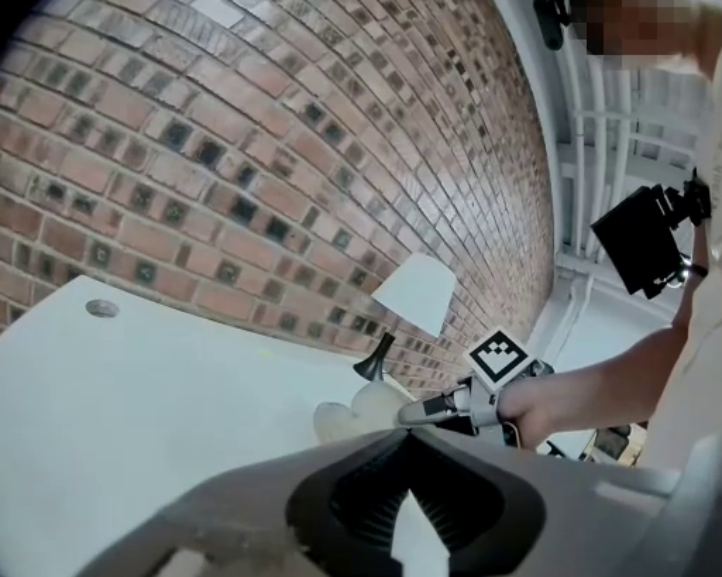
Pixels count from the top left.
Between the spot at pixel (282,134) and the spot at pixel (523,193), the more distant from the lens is the spot at pixel (523,193).
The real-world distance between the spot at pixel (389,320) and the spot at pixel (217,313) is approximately 0.50 m.
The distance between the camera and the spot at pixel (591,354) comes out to 1.52 m.
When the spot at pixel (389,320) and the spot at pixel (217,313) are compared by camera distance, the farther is the spot at pixel (389,320).
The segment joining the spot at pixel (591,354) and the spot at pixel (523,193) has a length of 2.22 m.
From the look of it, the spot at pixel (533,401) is 0.16 m from the camera.
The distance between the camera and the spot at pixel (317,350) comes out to 0.57 m.
